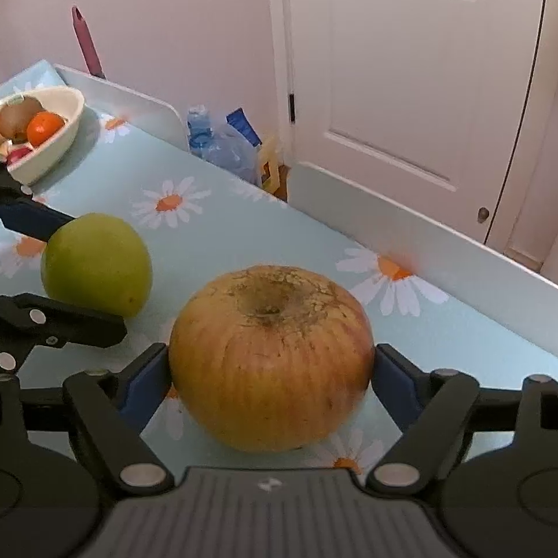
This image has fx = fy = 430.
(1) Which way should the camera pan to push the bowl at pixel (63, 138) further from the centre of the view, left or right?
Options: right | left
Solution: right
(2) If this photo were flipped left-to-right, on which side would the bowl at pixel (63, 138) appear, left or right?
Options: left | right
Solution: right
